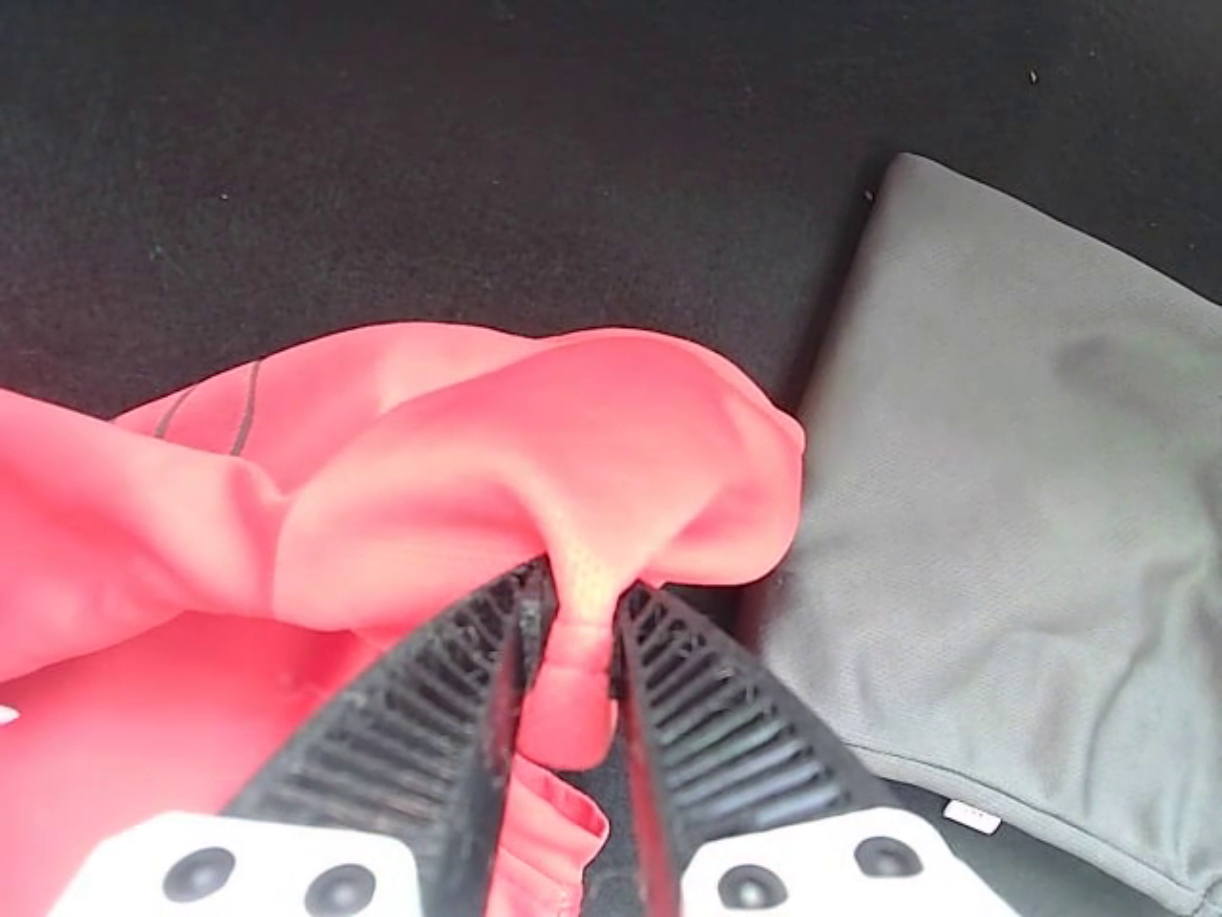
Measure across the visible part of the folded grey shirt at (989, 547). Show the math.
Physical span ≈ 16.3 cm
Opposite edges: (989, 190), (989, 810)
Span in the image = 810 − 190 = 620 px
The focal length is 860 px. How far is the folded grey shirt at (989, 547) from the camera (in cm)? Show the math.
Distance from the camera = focal length × physical span ÷ span in the image = 860 × 16.3 ÷ 620 = 22.6 cm
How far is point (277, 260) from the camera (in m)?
0.23
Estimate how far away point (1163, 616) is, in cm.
23.0
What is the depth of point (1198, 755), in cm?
22.8
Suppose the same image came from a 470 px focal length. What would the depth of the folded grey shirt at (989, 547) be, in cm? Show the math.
Distance from the camera = focal length × physical span ÷ span in the image = 470 × 16.3 ÷ 620 = 12.4 cm
